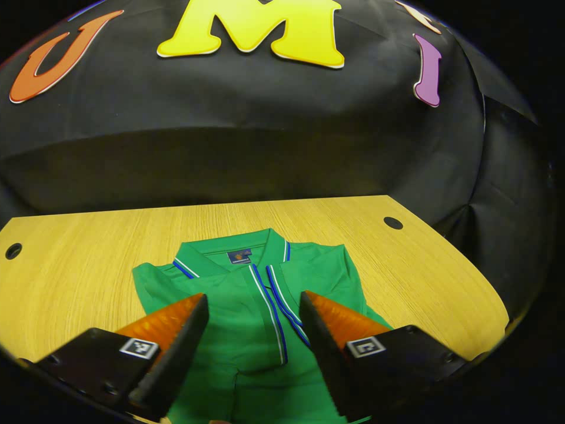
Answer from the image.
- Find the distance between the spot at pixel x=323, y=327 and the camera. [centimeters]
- ~8.3 centimeters
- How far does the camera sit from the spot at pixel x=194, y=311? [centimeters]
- ~9.3 centimeters
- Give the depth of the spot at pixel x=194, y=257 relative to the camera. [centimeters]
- ~22.3 centimeters
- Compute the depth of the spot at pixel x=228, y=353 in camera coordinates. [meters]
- ~0.119 meters
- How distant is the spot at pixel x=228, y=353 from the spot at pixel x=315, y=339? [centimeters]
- ~9.7 centimeters
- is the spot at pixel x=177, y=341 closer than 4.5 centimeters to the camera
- nope
